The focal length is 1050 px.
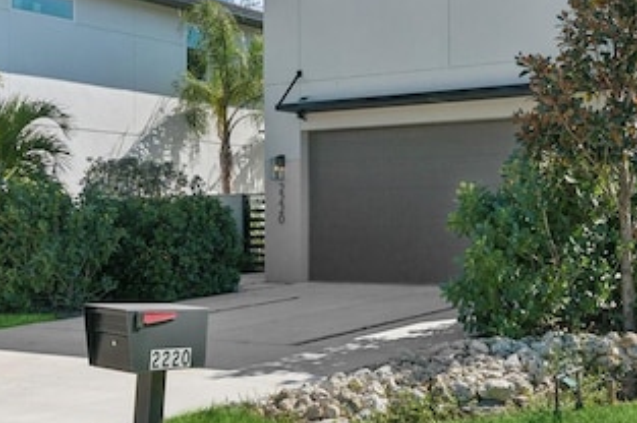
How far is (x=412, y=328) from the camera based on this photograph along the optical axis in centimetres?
1105

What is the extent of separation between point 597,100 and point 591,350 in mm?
2780

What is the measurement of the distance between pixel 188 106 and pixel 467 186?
1409 centimetres

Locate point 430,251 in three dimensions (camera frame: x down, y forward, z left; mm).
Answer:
(577, 15307, -1632)

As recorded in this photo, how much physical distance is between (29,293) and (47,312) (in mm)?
327

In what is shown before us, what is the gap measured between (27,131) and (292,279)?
179 inches

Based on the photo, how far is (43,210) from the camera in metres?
13.7

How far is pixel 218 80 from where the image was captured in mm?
22345

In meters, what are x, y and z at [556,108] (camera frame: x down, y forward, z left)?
(-0.91, 9.15, -2.10)

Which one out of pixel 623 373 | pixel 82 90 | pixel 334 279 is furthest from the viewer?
pixel 82 90

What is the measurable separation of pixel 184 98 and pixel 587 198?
14241mm

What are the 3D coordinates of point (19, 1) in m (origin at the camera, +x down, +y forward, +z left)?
(-4.06, 20.58, 5.74)

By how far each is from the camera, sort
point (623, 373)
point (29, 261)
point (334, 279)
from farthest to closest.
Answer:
point (334, 279)
point (29, 261)
point (623, 373)

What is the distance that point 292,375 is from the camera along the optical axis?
8471mm

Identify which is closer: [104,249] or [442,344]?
[442,344]

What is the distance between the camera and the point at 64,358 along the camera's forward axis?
10.0 m

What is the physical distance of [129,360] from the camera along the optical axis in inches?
190

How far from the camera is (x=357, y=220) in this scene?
1608 centimetres

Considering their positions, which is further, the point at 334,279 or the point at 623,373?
the point at 334,279

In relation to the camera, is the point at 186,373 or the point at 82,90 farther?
the point at 82,90

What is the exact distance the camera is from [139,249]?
49.4 ft

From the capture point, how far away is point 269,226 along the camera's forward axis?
16.8 metres

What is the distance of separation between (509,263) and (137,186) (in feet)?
44.0
